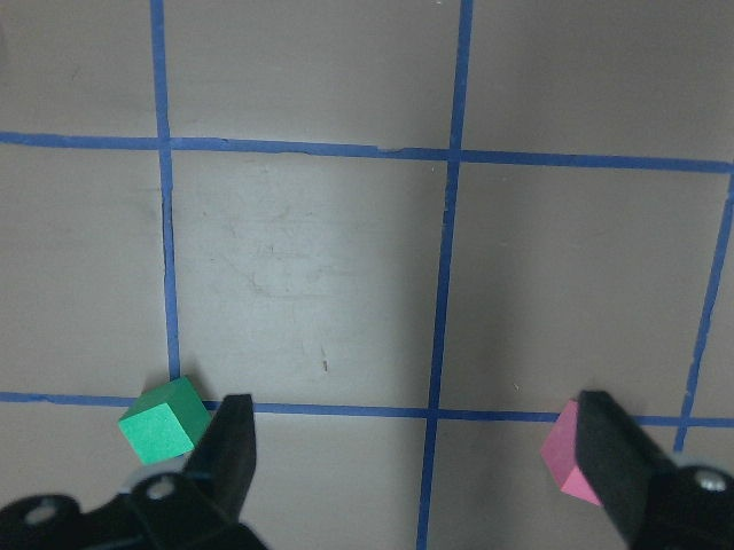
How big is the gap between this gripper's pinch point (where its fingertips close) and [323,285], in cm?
32.1

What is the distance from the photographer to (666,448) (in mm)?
518

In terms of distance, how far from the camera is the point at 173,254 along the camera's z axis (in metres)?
0.465

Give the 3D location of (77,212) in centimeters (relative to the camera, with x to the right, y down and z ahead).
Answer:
(-25.3, -5.2, 45.4)

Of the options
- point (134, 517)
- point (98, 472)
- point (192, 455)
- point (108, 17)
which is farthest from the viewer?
point (98, 472)

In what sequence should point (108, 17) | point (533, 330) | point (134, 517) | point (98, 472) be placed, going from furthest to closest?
point (98, 472), point (533, 330), point (108, 17), point (134, 517)

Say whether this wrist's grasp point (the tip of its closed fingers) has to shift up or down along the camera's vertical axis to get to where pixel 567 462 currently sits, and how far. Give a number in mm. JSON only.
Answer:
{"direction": "down", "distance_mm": 127}

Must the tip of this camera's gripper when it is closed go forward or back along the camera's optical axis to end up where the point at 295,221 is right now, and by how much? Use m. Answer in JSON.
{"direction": "forward", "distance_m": 0.299}

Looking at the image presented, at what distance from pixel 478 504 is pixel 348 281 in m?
0.264

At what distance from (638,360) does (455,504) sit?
0.224 m

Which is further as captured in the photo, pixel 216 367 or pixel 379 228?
pixel 216 367

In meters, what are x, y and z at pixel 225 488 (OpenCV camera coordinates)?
(-0.033, 0.047, 0.117)

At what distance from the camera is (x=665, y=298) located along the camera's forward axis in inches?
18.86

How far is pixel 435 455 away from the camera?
51.8cm

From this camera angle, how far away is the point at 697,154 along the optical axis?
44.7 centimetres

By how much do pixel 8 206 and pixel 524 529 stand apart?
1.857 ft

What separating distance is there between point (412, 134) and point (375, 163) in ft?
0.125

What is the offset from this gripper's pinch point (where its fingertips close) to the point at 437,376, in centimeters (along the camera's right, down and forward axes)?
(4.5, 5.7, 33.7)

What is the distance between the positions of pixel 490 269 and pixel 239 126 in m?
0.244

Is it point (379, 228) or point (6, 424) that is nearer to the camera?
point (379, 228)

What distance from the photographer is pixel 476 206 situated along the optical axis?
1.499 feet

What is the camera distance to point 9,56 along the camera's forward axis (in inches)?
16.62

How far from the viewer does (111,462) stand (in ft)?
1.692

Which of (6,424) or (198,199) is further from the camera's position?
(6,424)

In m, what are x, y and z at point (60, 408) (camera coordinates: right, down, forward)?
(-0.296, 0.127, 0.500)

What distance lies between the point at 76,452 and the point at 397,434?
308 mm

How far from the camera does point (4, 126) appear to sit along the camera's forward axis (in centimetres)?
43.6
